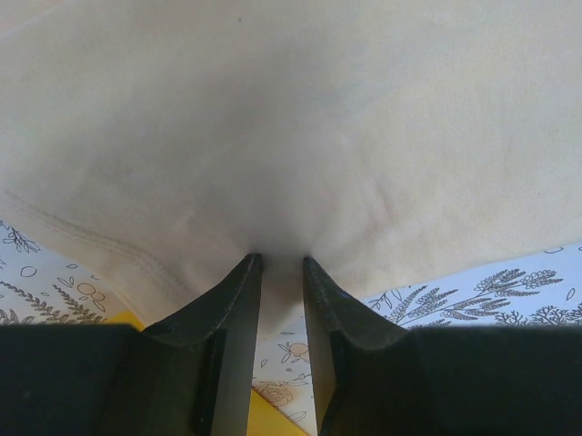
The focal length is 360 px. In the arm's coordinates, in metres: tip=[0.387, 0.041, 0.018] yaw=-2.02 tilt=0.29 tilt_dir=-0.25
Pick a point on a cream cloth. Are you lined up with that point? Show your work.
Cream cloth: at (391, 140)
Going straight down, the gripper lands at: (280, 264)
Error right in the picture ≈ 0.037 m
Error up in the picture ≈ 0.055 m
Picture right, in the arm's axes = (cos(yaw), sin(yaw)) = (cos(-2.02), sin(-2.02)) = (-0.434, -0.901)
Picture up, in the arm's axes = (-sin(yaw), cos(yaw)) = (0.901, -0.434)
Move = error right · picture right + error up · picture up = 0.037 · (-0.434, -0.901) + 0.055 · (0.901, -0.434) = (0.033, -0.057) m
Goal = tip + move = (0.387, 0.041) + (0.033, -0.057) = (0.420, -0.016) m
Length of the move = √(0.033² + (-0.057)²) = 0.066 m
Lined up (within 0.02 m)? 0.066 ≥ 0.02, so no
